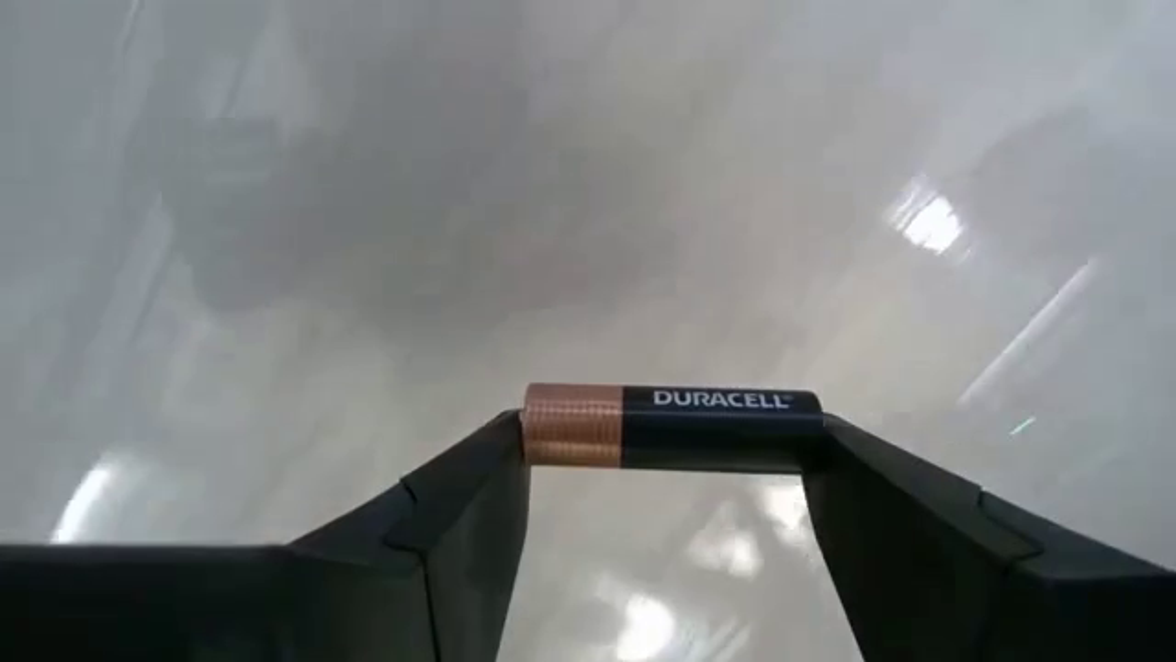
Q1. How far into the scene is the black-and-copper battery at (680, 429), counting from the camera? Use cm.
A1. 9.3

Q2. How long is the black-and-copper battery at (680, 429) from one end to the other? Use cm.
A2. 4.7

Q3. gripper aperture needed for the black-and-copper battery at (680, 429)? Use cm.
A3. 1.3

